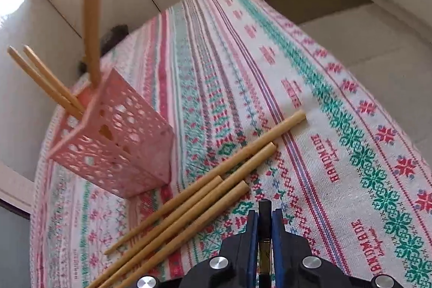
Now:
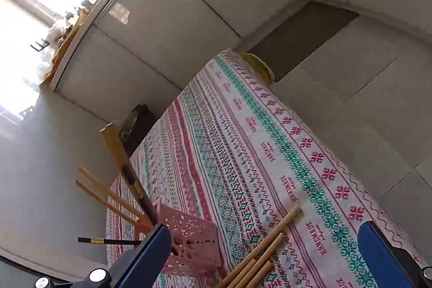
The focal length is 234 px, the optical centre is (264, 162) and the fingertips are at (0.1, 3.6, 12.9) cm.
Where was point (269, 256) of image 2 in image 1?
[245, 175]
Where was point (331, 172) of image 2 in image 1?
[352, 85]
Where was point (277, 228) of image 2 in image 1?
[265, 137]
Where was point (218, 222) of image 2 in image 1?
[177, 128]
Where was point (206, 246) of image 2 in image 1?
[152, 151]
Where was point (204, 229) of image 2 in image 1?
[158, 128]
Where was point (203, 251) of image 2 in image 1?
[147, 157]
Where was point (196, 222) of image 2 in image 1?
[149, 115]
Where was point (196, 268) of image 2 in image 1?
[130, 178]
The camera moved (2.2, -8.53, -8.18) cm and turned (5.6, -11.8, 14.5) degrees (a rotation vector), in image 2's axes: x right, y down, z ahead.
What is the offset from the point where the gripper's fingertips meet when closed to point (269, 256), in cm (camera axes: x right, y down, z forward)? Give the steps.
Match in image 1: (245, 175)
Lens distortion: too large to triangulate
Depth by eye ≈ 26.0 cm
Right of the camera ≈ 0.6 cm
Down from the camera ≈ 11.1 cm
From the fingertips = (right, down, depth) − fingertips = (0.6, 11.1, 26.0) − (0.1, 3.6, 12.9) = (0.5, 7.5, 13.1) cm
Would the fingertips close on that exact spot? no
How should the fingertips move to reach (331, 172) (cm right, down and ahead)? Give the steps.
Match in image 1: (352, 85)
Lens distortion: too large to triangulate
Depth by eye ≈ 26.3 cm
Right of the camera ≈ 7.7 cm
Down from the camera ≈ 1.2 cm
From the fingertips = (right, down, depth) − fingertips = (7.7, 1.2, 26.3) − (0.1, 3.6, 12.9) = (7.6, -2.4, 13.4) cm
Would the fingertips close on that exact spot? no
